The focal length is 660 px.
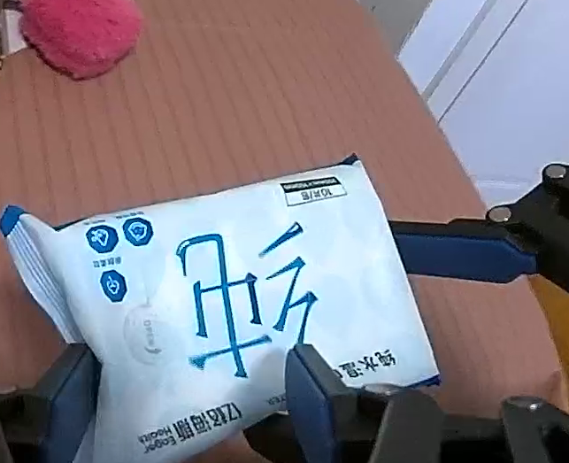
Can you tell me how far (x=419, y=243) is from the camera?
0.211 meters

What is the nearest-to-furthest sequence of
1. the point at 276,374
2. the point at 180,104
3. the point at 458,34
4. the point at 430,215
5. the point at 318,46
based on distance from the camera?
the point at 276,374
the point at 180,104
the point at 430,215
the point at 318,46
the point at 458,34

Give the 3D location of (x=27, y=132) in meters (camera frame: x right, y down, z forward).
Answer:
(-0.122, -0.048, 0.298)

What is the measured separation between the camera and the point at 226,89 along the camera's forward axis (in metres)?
0.378

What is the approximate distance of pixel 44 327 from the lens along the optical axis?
0.247m

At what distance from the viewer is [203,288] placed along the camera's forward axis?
17.2cm

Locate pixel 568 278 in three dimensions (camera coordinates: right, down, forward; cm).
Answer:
(8.6, 1.4, 18.6)

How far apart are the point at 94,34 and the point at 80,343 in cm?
21.6

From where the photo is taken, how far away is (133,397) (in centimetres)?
15.3

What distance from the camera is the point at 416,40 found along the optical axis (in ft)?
2.687

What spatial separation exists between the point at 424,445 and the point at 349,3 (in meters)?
0.482

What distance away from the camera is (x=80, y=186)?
0.968 ft

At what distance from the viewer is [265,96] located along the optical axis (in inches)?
15.35

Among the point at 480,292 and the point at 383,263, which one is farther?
the point at 480,292

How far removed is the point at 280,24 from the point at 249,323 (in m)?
0.319

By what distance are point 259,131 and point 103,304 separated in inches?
8.91

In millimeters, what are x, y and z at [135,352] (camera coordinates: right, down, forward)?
(-36, 30, 157)

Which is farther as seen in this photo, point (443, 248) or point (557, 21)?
point (557, 21)

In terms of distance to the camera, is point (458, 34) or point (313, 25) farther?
point (458, 34)

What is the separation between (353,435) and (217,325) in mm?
73

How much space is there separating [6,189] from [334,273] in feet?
0.534

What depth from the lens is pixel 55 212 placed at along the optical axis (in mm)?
280

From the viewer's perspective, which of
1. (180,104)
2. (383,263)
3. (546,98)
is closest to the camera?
(383,263)
